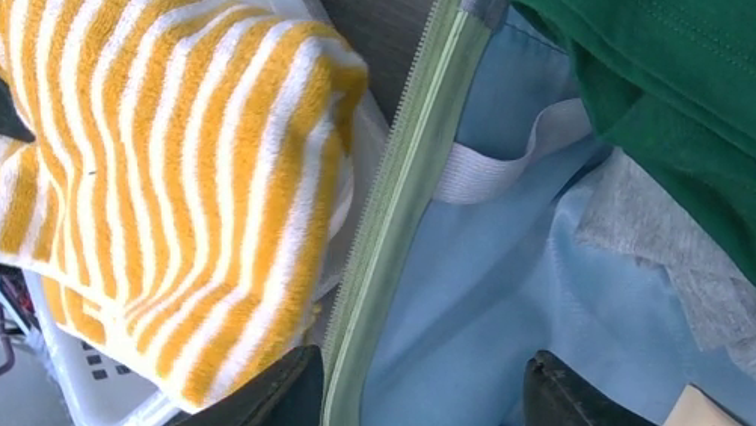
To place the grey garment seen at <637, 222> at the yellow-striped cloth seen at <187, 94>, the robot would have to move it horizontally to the left in the image.
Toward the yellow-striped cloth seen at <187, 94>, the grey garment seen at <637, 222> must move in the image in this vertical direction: up.
